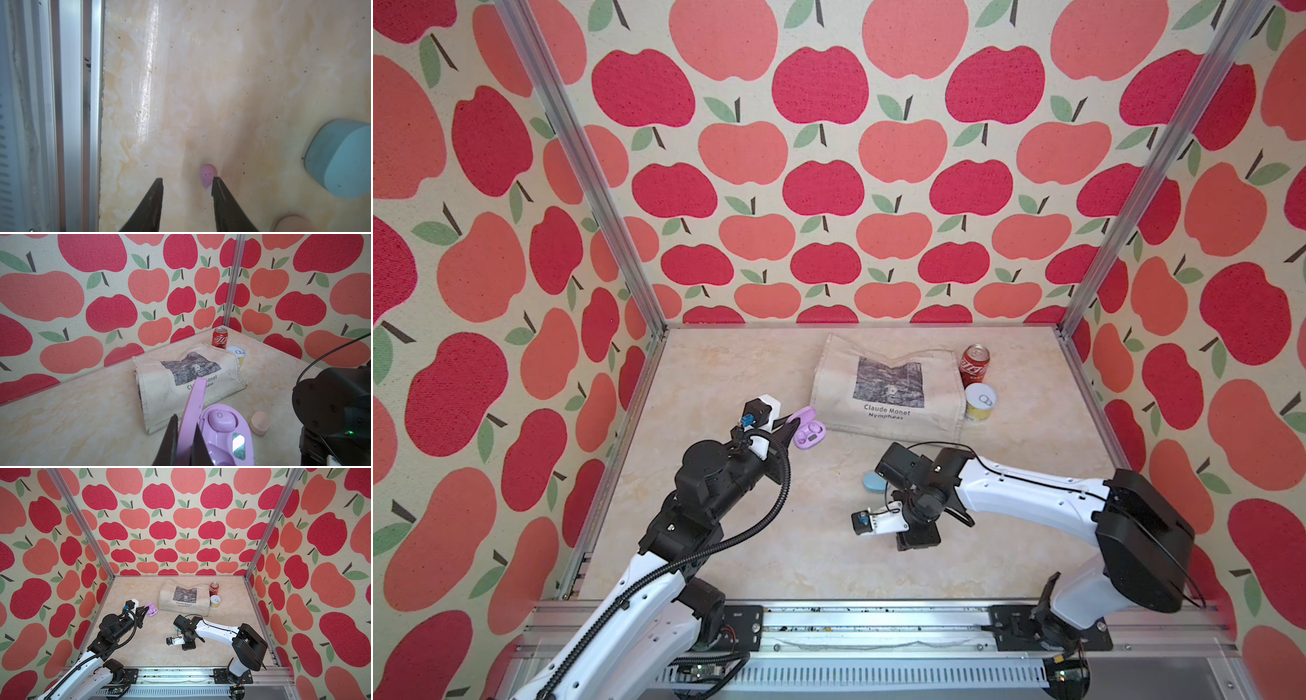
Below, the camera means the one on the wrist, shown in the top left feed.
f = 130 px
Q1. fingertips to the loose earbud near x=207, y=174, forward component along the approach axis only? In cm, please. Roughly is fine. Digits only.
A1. 3

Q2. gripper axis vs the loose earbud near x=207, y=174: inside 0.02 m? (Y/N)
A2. N

